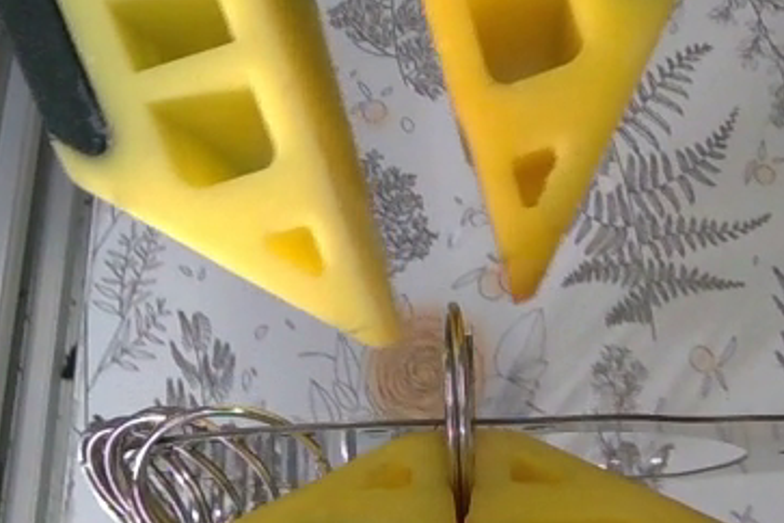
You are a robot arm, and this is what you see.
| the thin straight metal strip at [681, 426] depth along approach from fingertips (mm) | 134 |
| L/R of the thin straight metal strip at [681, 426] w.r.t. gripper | right |
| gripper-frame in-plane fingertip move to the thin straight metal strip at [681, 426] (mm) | 73 to the right / 118 down |
